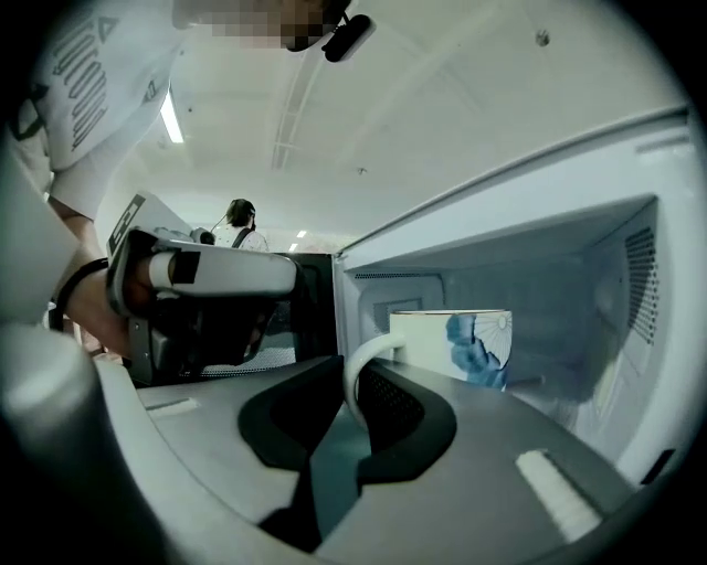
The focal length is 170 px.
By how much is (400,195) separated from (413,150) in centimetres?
136.0

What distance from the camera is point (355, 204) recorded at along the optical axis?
3.670 meters

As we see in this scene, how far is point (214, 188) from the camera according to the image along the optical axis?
2372 millimetres

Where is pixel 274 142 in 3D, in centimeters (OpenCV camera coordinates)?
(-135.9, -221.3, 220.1)

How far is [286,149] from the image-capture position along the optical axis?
94.78 inches

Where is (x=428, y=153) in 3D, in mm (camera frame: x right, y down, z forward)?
(1469, -2452, 2792)

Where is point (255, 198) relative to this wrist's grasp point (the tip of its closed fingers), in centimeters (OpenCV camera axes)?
(-192.1, -153.3, 266.9)

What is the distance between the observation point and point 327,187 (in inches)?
129.91

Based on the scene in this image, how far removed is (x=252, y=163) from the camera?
2.547 m

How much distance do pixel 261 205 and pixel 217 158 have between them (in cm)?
132.4

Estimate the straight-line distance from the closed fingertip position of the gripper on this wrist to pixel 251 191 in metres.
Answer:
3.675

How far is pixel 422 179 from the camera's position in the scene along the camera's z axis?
352.6cm

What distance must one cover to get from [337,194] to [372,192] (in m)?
0.889

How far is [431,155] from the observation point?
9.244 feet

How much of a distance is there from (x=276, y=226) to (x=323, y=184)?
4.292ft

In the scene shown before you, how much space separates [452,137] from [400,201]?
199.1cm

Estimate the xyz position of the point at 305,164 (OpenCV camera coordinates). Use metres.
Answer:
(-1.019, -2.232, 2.960)

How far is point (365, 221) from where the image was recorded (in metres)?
3.895

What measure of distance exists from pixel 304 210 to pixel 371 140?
74.17 inches

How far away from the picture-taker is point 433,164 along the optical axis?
10.087 feet

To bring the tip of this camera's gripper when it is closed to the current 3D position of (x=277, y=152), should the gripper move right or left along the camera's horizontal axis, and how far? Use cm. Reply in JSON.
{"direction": "left", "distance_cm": 137.5}
